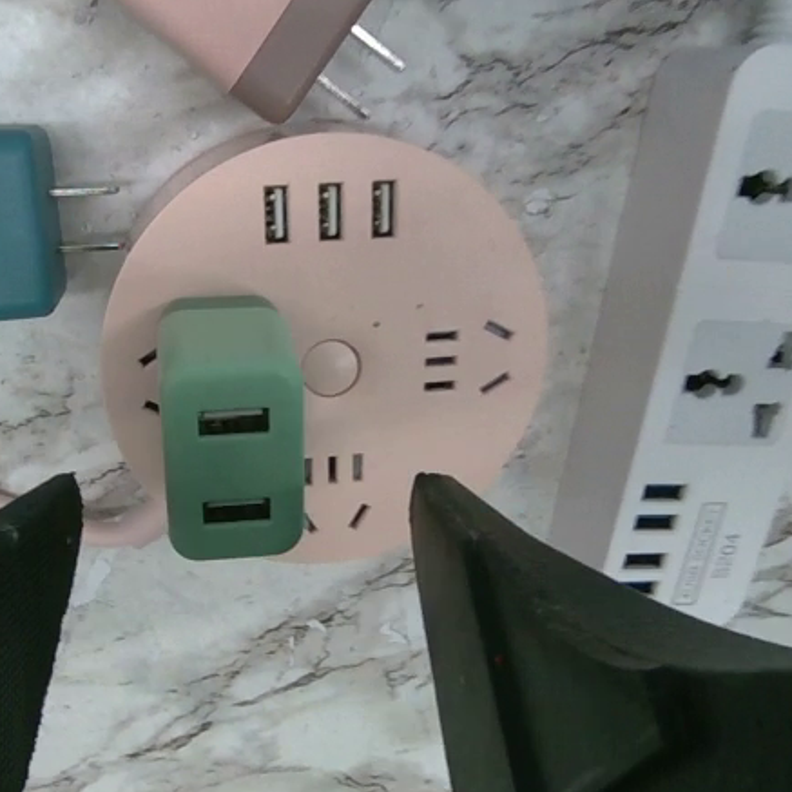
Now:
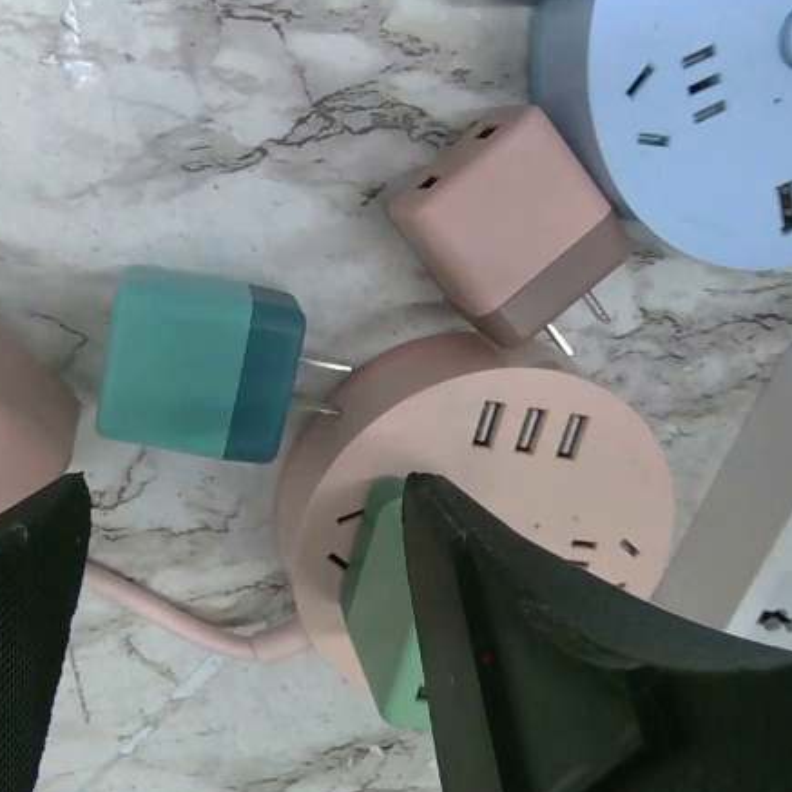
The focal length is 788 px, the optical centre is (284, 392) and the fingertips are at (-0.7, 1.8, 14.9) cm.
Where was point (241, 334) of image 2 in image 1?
out of view
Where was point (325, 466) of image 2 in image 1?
[113, 306]
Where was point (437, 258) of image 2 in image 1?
[167, 35]
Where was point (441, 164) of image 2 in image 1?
out of view
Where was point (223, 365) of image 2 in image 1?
out of view
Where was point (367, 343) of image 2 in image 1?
[150, 167]
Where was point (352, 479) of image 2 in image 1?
[138, 311]
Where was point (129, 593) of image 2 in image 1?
out of view
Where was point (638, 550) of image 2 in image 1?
[511, 331]
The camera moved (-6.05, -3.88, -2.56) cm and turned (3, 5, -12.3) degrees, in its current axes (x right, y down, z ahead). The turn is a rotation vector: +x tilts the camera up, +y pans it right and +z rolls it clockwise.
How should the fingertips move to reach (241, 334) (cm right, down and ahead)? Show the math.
Same point in image 1: out of view, so can't triangulate
Estimated depth ≈ 18.3 cm
Right of the camera = (x - centre x) * depth / focal length = (241 - 284) * 18.3 / 788 = -1.0 cm
Down from the camera = (y - centre y) * depth / focal length = (334 - 392) * 18.3 / 788 = -1.3 cm
From the fingertips = (right, down, depth) - fingertips = (-1.0, -1.3, 18.3) - (-0.7, 1.8, 14.9) = (-0.3, -3.1, 3.4) cm
Would closing now pinch that exact spot? no
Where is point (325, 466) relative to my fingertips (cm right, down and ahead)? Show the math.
Same point in image 1: (113, 306)
Lens distortion: small
Without the rotation = (113, 306) rotated by (-3, -5, 12.3) degrees = (60, 303)
Parallax in x = 60 - 325 = -265 px
Pixels from centre = 60 - 284 = -224 px
Depth = (focal length * move right - pixels from centre * move ahead) / parallax = (788 * (-6.05) - (-224) * (-2.56)) / (-265) = (-4767.4 - 573.44) / (-265) = -5340.84 / (-265) = 20.2 cm
Right of the camera = (x - centre x) * depth / focal length = (325 - 284) * 20.2 / 788 = 1.1 cm
Down from the camera = (y - centre y) * depth / focal length = (466 - 392) * 20.2 / 788 = 1.9 cm
From the fingertips = (right, down, depth) - fingertips = (1.1, 1.9, 20.2) - (-0.7, 1.8, 14.9) = (1.8, 0.1, 5.3) cm
Would closing now pinch that exact spot? no
